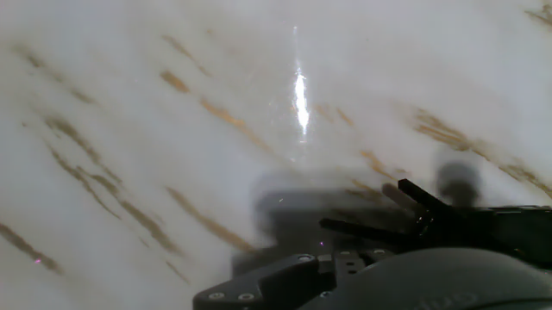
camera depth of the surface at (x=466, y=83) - 23.9cm.
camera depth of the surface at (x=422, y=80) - 23.9cm.
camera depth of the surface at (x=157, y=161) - 23.9cm.
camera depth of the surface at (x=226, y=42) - 23.8cm.
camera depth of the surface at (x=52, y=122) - 23.9cm.
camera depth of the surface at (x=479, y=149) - 23.9cm.
